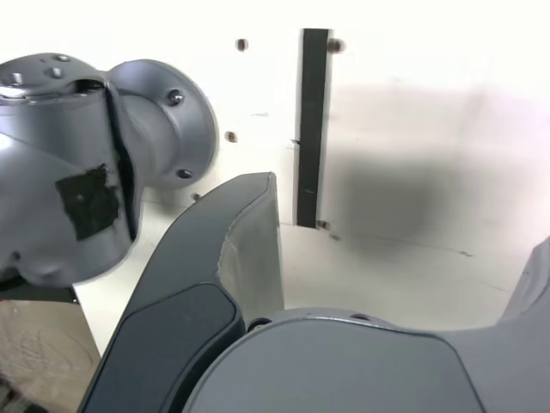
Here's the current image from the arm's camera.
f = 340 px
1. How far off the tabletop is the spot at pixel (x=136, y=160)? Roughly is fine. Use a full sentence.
The spot at pixel (x=136, y=160) is 7 cm above the tabletop.
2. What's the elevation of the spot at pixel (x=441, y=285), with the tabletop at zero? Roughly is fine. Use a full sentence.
The spot at pixel (x=441, y=285) is 0 cm above the tabletop.
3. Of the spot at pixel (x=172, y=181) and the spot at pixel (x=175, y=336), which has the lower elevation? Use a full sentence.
Of the spot at pixel (x=172, y=181) and the spot at pixel (x=175, y=336), the spot at pixel (x=172, y=181) is lower.
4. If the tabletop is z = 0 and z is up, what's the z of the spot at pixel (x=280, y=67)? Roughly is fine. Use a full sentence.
The spot at pixel (x=280, y=67) is 0 cm above the tabletop.
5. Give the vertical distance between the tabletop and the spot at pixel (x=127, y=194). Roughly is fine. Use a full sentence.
Measured up from the tabletop, the spot at pixel (x=127, y=194) is at 8 cm.
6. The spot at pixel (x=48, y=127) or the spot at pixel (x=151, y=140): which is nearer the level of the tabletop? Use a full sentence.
Of the spot at pixel (x=48, y=127) and the spot at pixel (x=151, y=140), the spot at pixel (x=151, y=140) is lower.
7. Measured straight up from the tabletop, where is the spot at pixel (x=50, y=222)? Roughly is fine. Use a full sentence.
Measured up from the tabletop, the spot at pixel (x=50, y=222) is at 13 cm.
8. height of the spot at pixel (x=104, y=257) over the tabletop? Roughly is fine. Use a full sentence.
Relative to the tabletop, the height of the spot at pixel (x=104, y=257) is 12 cm.
